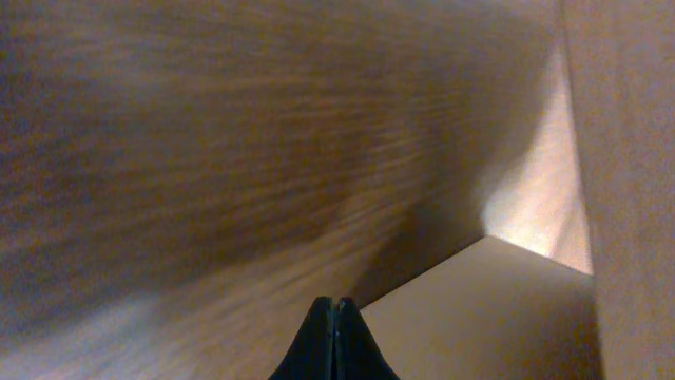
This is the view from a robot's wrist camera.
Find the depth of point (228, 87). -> about 7.7 cm
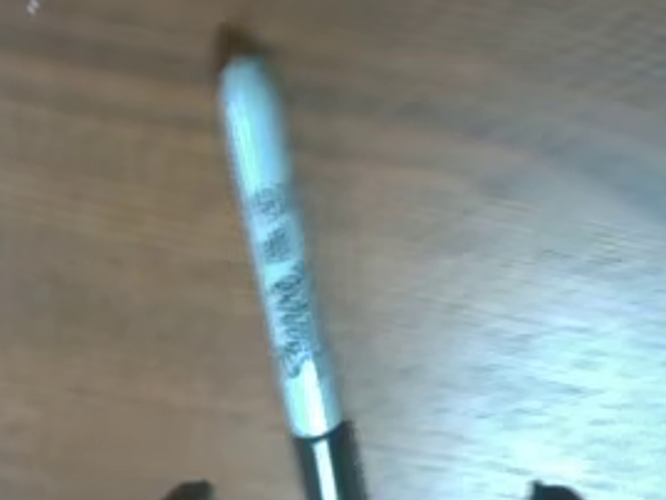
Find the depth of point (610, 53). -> about 15.5 cm
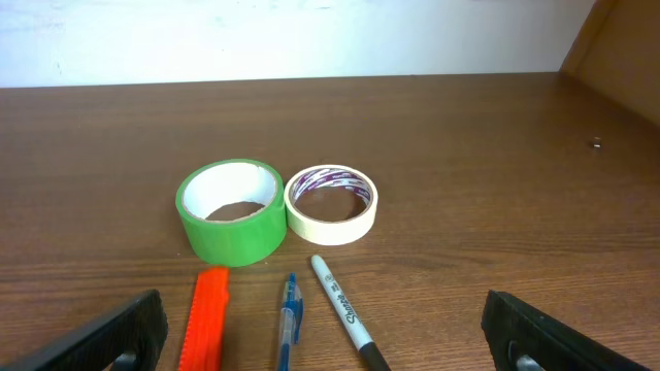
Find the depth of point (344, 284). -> about 27.2 cm
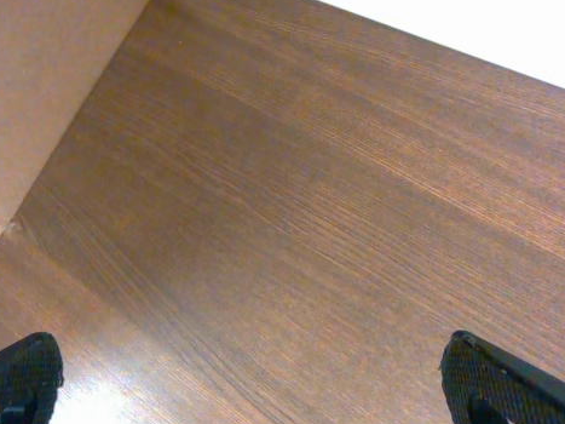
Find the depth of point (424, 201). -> about 39.4 cm
